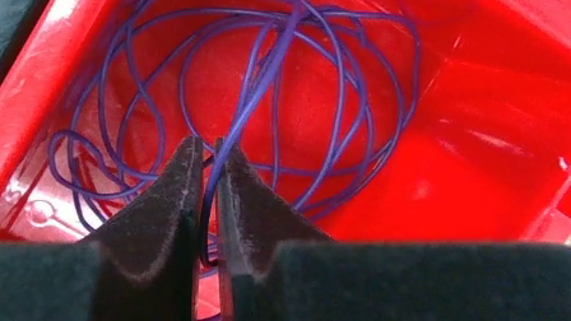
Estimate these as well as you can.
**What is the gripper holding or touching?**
A purple cord

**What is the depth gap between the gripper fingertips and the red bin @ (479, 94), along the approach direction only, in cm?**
1.4 cm

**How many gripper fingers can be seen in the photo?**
There are two gripper fingers.

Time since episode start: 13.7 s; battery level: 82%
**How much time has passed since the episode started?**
13.7 s

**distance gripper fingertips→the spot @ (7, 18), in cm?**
6.5 cm

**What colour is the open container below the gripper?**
The container is red.

